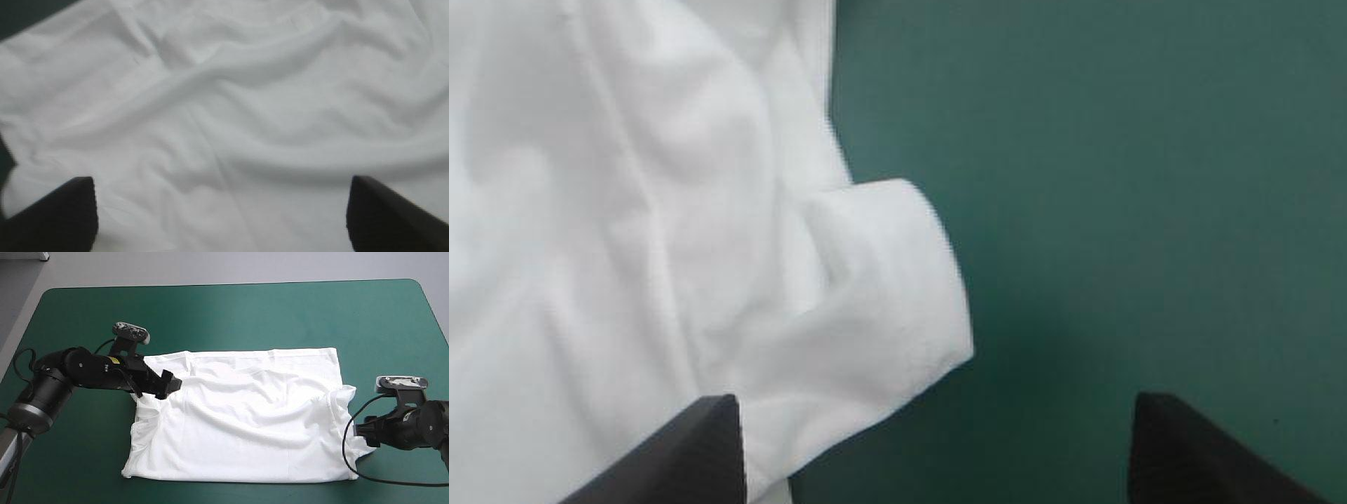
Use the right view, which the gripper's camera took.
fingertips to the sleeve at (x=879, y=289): 7 cm
